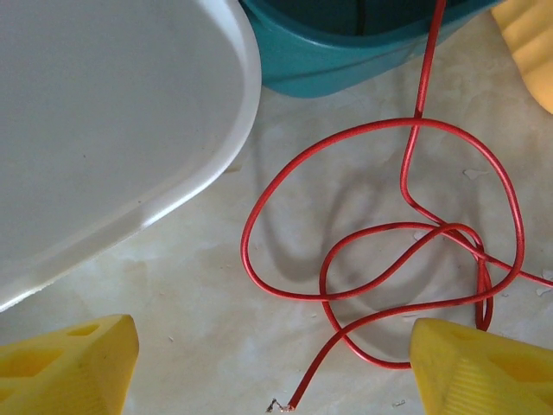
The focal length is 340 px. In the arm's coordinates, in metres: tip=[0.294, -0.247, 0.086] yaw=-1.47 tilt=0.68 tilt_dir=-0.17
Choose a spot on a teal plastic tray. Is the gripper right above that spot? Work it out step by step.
Teal plastic tray: at (346, 60)
Spot straight below the gripper: (242, 311)
Offset right in the picture ≈ 0.033 m
Offset up in the picture ≈ 0.100 m
Picture right, in the arm's axes = (cos(yaw), sin(yaw)) = (cos(-1.47), sin(-1.47)) = (0.101, -0.995)
Picture up, in the arm's axes = (-sin(yaw), cos(yaw)) = (0.995, 0.101)
Move = offset right · picture right + offset up · picture up = 0.033 · (0.101, -0.995) + 0.100 · (0.995, 0.101) = (0.103, -0.023) m
New position = tip + move = (0.294, -0.247) + (0.103, -0.023) = (0.397, -0.270) m
Distance to move = √(0.103² + (-0.023)²) = 0.106 m
Lined up (within 0.02 m)? 0.106 ≥ 0.02, so no
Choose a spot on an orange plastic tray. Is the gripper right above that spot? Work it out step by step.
Orange plastic tray: at (528, 43)
Spot straight below the gripper: (242, 311)
Offset right in the picture ≈ 0.162 m
Offset up in the picture ≈ 0.150 m
Picture right, in the arm's axes = (cos(yaw), sin(yaw)) = (cos(-1.47), sin(-1.47)) = (0.101, -0.995)
Picture up, in the arm's axes = (-sin(yaw), cos(yaw)) = (0.995, 0.101)
Move = offset right · picture right + offset up · picture up = 0.162 · (0.101, -0.995) + 0.150 · (0.995, 0.101) = (0.166, -0.146) m
New position = tip + move = (0.294, -0.247) + (0.166, -0.146) = (0.460, -0.393) m
Distance to move = √(0.166² + (-0.146)²) = 0.221 m
Lined up (within 0.02 m)? 0.221 ≥ 0.02, so no
